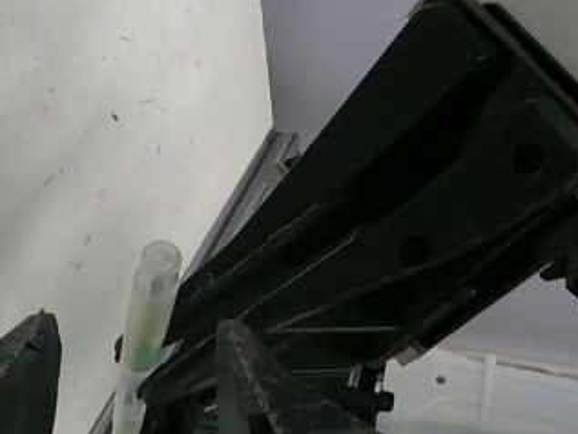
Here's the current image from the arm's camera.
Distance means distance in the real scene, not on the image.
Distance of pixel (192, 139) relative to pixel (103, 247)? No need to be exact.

Around 14 cm, point to point.

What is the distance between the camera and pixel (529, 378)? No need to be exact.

It's roughly 50 cm from the lens.

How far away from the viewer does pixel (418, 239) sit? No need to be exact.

The camera is 19 cm from pixel (418, 239).

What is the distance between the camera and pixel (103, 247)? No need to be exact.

Estimated at 41 cm.

